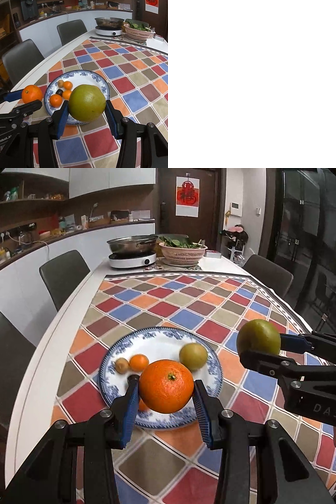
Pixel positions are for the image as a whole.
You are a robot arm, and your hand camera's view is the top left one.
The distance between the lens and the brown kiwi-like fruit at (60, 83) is 0.308 m.
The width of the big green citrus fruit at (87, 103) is 0.044 m.
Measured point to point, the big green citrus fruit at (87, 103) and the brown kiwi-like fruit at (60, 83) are 0.233 m apart.
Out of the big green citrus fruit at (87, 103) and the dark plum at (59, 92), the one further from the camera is the dark plum.
